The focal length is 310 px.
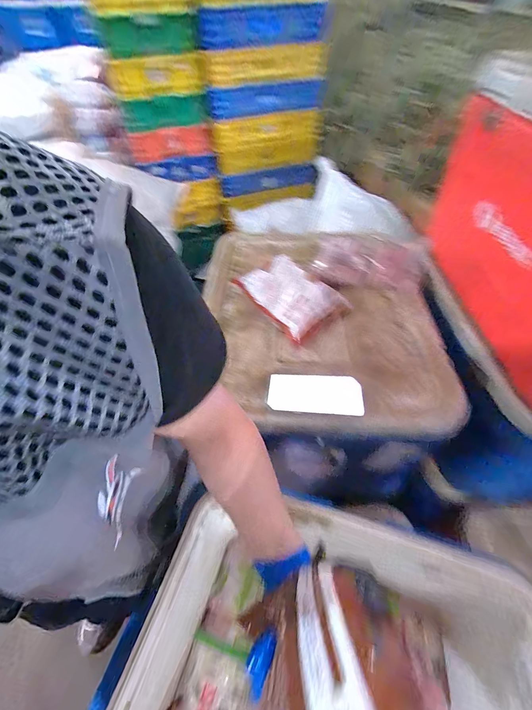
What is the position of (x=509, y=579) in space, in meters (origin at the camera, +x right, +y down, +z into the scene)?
(0.322, 0.296, 0.410)

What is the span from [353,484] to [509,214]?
0.649m

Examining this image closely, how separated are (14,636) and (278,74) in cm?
245.8

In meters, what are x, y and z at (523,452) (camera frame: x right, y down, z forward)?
(0.514, 0.195, 0.618)

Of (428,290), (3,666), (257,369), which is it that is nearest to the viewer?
(257,369)

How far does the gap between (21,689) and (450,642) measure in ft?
4.584

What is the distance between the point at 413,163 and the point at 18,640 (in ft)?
8.439

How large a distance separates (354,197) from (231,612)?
1476 mm

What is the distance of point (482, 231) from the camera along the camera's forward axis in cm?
63.9

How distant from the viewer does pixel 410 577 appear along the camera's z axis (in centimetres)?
44.3

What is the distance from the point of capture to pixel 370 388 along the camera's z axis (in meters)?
0.601

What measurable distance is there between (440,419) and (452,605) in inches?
10.39

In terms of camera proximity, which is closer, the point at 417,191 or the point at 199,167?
the point at 417,191

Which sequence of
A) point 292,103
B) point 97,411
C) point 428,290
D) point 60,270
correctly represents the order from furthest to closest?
point 292,103 → point 428,290 → point 97,411 → point 60,270

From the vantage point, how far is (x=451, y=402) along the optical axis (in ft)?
1.800

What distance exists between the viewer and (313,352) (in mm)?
648

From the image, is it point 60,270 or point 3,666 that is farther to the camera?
point 3,666

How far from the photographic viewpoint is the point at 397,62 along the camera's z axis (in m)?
1.705

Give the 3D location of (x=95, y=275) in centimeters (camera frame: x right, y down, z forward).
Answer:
(-6.0, -2.8, 10.9)

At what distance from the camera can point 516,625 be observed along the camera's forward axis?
0.402m

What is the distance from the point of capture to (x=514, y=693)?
1.248 feet

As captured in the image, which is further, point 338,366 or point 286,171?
point 286,171

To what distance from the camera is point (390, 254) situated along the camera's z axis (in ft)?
2.545
